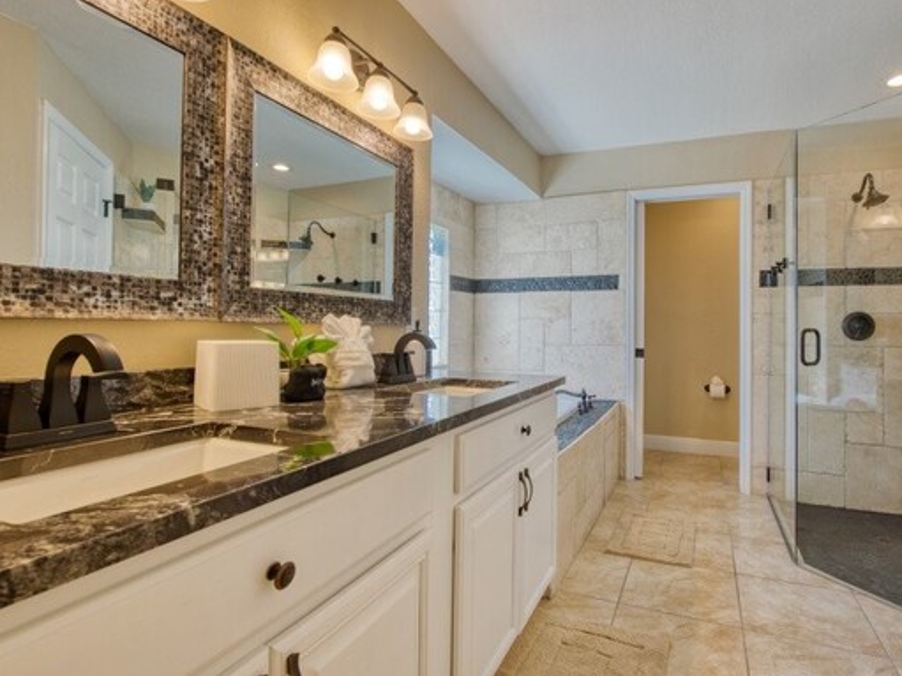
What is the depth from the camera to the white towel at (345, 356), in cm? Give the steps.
Edge pixels: (347, 314), (347, 388)
Real size parallel to the image plane ≈ 23.8 cm
Size in the image = 388 − 314 = 74 px
Focal length ≈ 480 px
Distance from the camera = focal length × real size ÷ size in the image = 480 × 23.8 ÷ 74 = 154.4 cm
